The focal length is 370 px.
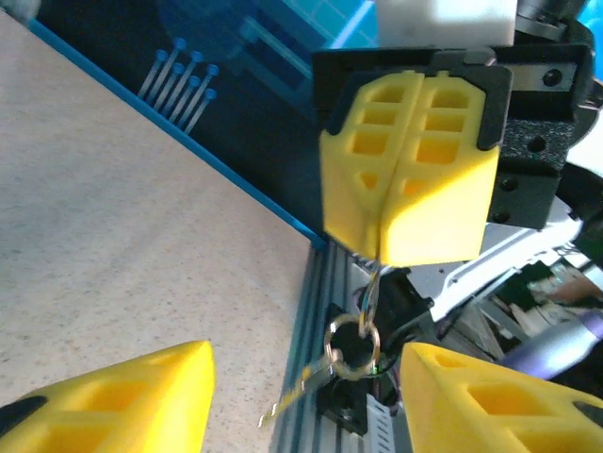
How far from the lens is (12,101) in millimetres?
461

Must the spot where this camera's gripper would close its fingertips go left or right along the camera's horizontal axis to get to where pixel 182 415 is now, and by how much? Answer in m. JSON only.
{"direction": "left", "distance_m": 0.026}

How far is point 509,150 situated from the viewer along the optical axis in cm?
14.0

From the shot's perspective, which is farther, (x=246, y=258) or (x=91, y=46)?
(x=91, y=46)

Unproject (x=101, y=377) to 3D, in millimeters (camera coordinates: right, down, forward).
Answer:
(-40, 30, 72)

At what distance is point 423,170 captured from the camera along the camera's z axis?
95mm

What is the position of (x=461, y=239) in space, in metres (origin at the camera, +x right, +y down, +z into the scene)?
(0.044, 0.004, 0.101)

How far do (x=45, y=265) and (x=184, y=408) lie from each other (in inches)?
12.90

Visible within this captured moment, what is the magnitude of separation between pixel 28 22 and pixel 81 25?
91mm

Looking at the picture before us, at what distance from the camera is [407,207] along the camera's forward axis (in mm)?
89

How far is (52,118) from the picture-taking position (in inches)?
19.16

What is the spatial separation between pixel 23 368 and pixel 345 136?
29.3cm

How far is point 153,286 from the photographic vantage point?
39.3 cm

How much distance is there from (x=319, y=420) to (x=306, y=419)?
0.064 feet

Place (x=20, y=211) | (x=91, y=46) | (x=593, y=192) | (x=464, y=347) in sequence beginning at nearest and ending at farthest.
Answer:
(x=20, y=211) < (x=593, y=192) < (x=91, y=46) < (x=464, y=347)

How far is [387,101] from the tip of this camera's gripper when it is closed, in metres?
0.085

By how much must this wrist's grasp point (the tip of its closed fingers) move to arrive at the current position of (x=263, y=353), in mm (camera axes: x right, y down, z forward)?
(-45, 113, 330)

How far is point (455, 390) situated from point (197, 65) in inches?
28.61

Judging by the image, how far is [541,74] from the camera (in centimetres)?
13.2

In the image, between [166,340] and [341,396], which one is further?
[341,396]

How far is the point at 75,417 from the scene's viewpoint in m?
0.060

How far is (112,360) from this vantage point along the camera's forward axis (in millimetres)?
307

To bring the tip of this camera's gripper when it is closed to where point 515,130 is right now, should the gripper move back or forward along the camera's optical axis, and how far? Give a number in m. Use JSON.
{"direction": "forward", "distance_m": 0.044}

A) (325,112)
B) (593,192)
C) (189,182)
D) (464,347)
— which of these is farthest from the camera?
(464,347)

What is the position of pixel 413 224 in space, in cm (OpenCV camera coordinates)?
(2.8, 0.0, 9.2)

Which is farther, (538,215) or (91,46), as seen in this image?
(91,46)

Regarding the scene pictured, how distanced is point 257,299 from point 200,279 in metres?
0.084
